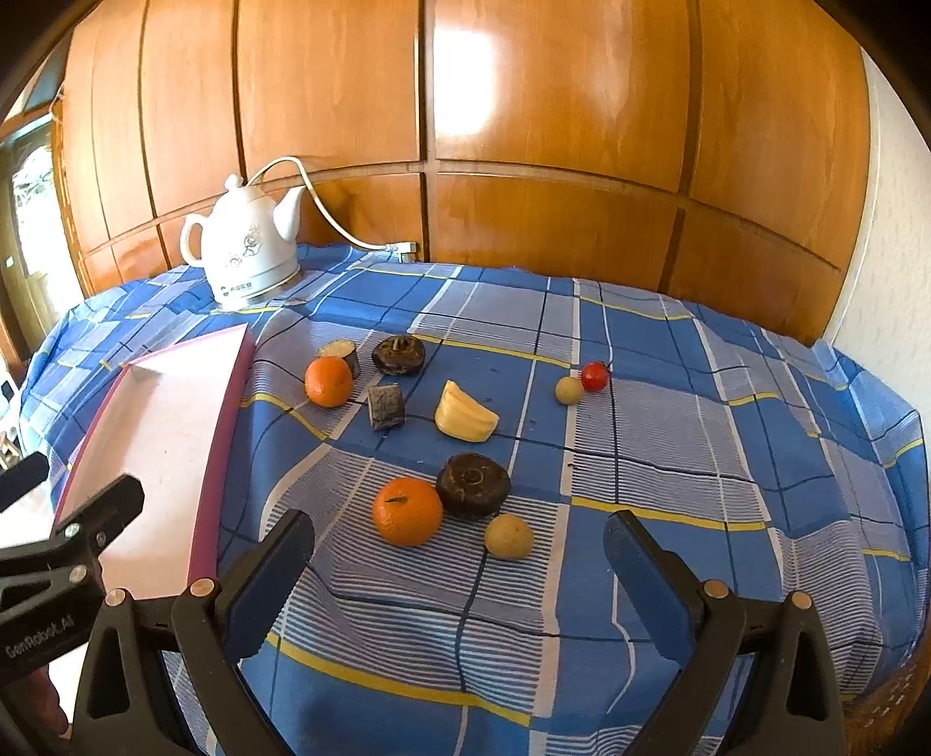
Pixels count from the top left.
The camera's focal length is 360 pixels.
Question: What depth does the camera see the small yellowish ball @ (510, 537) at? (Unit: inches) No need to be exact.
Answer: about 7 inches

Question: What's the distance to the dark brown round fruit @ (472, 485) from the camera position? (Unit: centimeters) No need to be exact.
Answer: about 21 centimeters

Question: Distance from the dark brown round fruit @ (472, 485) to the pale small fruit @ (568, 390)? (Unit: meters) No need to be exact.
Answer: about 0.13 meters

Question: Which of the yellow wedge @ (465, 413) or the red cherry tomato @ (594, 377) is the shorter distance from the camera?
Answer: the yellow wedge

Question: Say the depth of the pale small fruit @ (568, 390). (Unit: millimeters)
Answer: about 287 millimeters

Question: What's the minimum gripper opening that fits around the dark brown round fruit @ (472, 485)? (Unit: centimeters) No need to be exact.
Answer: about 4 centimeters

